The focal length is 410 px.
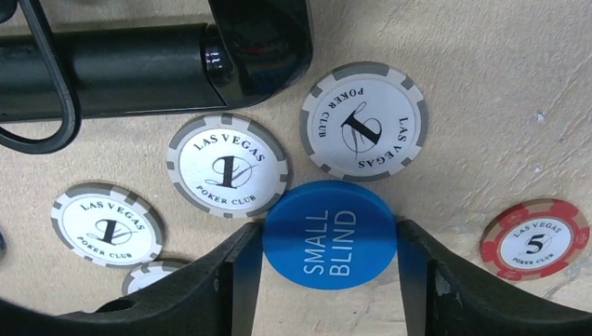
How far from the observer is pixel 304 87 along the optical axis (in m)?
0.12

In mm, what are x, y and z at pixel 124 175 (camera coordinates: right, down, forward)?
(-58, 3, 144)

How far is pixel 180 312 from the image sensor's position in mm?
72

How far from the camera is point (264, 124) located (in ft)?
0.42

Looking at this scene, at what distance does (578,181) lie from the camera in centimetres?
13.0

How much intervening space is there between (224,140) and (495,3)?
0.287 ft

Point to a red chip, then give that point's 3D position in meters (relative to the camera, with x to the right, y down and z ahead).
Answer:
[533,237], at (0.089, 0.026, 0.142)

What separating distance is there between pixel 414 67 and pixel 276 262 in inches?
3.31

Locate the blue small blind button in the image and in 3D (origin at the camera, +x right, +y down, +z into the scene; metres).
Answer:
(329, 231), at (0.012, 0.022, 0.142)

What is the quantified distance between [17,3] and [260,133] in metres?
0.07

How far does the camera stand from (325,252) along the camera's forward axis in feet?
0.48

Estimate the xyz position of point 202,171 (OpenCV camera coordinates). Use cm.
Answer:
(-3.1, 0.1, 13.8)

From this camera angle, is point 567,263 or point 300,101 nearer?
point 300,101

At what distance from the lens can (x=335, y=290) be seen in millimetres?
168

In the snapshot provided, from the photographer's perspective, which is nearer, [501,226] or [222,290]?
[222,290]

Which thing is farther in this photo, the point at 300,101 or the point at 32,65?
the point at 300,101

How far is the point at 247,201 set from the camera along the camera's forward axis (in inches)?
5.63

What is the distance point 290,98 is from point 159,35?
41mm

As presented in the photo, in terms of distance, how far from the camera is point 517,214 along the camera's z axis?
13.7cm
